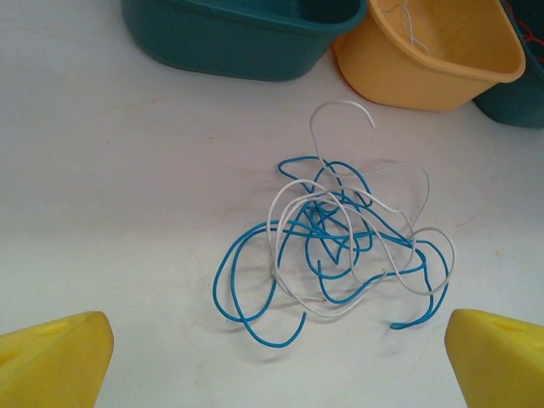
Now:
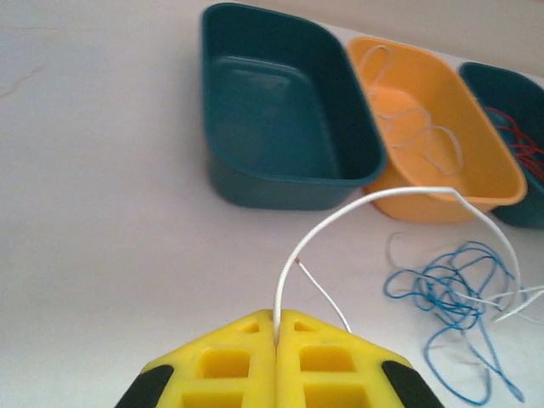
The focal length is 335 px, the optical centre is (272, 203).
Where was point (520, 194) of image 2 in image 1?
[520, 69]
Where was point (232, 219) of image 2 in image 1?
[160, 81]
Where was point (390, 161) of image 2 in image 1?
[370, 12]
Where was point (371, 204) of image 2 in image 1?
[342, 82]
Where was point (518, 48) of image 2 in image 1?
out of view
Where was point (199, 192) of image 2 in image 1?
[113, 43]
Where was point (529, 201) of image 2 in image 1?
[524, 88]
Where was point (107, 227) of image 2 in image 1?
out of view
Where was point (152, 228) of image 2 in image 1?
[40, 81]
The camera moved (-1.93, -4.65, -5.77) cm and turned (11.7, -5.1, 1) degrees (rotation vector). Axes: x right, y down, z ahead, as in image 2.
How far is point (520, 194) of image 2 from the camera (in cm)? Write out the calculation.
Match in image 1: (520, 69)
Lens distortion: small
Corrected for the turn = (520, 69) rotated by (-11.7, 5.1, -1) degrees = (550, 132)
Parallax in y = 132 - 194 = -62 px
Pixels from centre = 132 - 203 = -71 px
Depth = (focal length * move down - pixels from centre * move ahead) / parallax = (335 * (-4.65) - (-71) * (-5.77)) / (-62) = (-1557.75 - 409.67) / (-62) = -1967.42 / (-62) = 31.7 cm
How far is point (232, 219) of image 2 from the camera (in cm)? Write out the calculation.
Match in image 1: (160, 81)
Lens distortion: small
Corrected for the turn = (160, 81) rotated by (-11.7, 5.1, -1) degrees = (196, 158)
Parallax in y = 158 - 219 = -61 px
Pixels from centre = 158 - 203 = -45 px
Depth = (focal length * move down - pixels from centre * move ahead) / parallax = (335 * (-4.65) - (-45) * (-5.77)) / (-61) = (-1557.75 - 259.65) / (-61) = -1817.4 / (-61) = 29.8 cm
